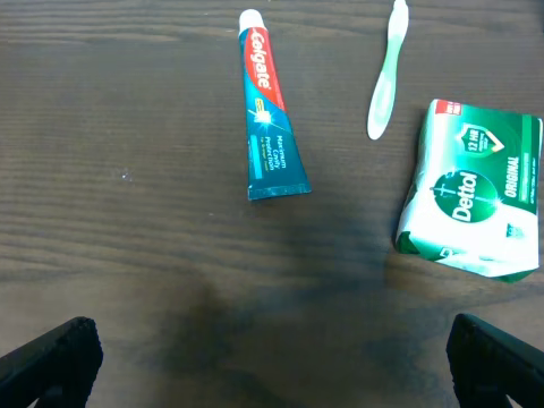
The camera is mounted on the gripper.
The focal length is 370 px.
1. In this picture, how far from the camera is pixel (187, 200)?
about 20.9 cm
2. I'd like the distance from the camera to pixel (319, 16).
about 27.7 cm
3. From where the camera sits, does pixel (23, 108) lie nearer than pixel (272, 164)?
no
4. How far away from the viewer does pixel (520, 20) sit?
about 26.1 cm
